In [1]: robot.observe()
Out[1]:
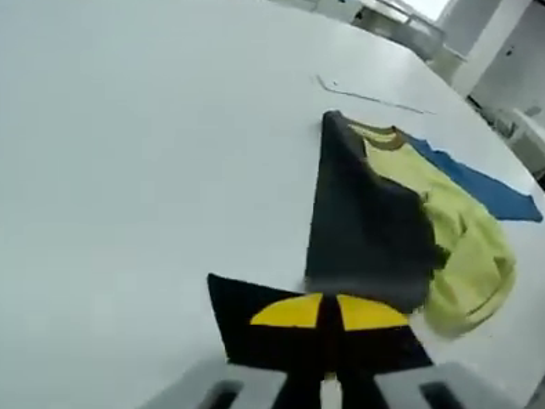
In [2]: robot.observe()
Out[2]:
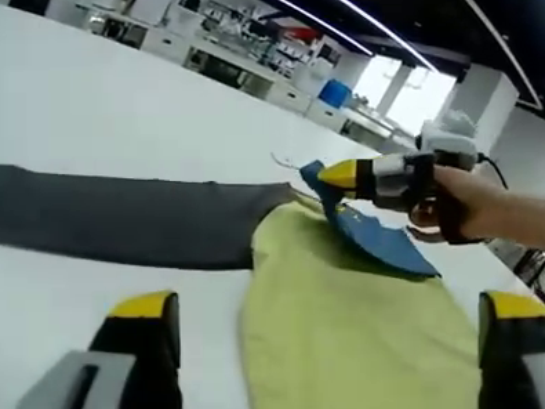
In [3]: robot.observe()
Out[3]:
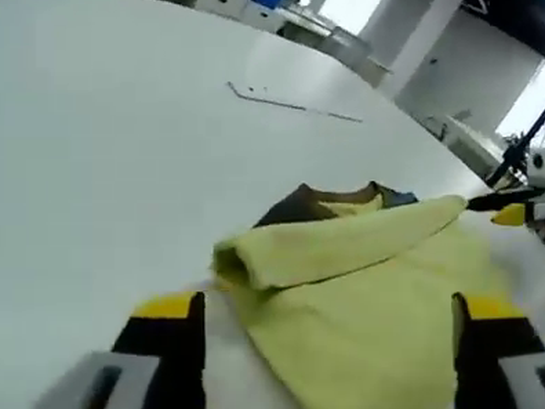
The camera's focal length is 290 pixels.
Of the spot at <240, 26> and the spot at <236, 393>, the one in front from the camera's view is the spot at <236, 393>.
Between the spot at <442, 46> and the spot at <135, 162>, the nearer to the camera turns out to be the spot at <135, 162>.
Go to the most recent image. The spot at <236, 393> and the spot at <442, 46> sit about 571 centimeters from each other.
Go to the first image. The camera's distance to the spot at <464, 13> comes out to 298 centimeters.
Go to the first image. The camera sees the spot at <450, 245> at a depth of 26 centimeters.
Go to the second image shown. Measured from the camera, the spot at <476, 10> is 217 centimeters away.
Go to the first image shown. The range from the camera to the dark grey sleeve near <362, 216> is 28 centimeters.
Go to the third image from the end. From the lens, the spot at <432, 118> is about 58 centimeters away.
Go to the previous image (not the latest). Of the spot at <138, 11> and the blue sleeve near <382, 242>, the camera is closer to the blue sleeve near <382, 242>.
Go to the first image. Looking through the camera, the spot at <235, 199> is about 27 centimeters away.
